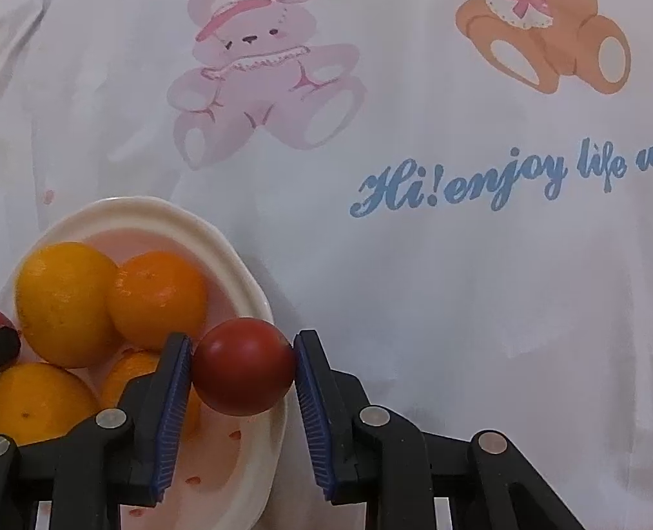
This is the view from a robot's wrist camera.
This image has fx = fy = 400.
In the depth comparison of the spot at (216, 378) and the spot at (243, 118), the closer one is the spot at (216, 378).
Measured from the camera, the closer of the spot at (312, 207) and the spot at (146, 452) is the spot at (146, 452).
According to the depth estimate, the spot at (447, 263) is 15 centimetres from the camera.
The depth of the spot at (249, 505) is 13 centimetres.
